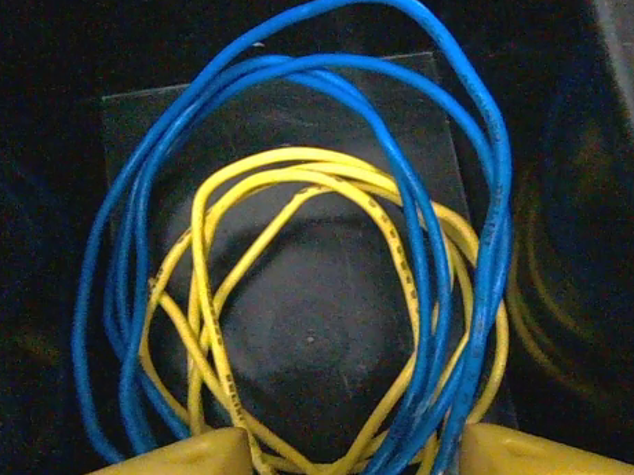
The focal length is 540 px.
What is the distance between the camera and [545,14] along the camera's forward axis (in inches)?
3.66

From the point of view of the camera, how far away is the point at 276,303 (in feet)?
0.466

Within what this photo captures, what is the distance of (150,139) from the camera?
0.137 metres

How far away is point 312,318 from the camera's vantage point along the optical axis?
0.462ft

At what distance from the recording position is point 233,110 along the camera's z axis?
0.517ft

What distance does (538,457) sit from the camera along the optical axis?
7.4 centimetres

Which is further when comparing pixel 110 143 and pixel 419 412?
pixel 110 143

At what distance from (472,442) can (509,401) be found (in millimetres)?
61

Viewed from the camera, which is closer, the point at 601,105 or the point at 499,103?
the point at 601,105

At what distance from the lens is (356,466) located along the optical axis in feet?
0.412

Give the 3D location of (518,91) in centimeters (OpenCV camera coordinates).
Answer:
(4.1, -3.0, 10.8)

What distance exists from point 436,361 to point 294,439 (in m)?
0.042

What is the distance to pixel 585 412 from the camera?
100 millimetres

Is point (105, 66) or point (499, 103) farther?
point (105, 66)

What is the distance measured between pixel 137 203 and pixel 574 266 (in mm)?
102

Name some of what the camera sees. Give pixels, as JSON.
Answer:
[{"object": "cables", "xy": [498, 193]}]

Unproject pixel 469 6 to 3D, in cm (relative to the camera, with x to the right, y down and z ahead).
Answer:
(3.7, -5.5, 12.7)

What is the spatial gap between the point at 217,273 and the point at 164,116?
0.138 feet
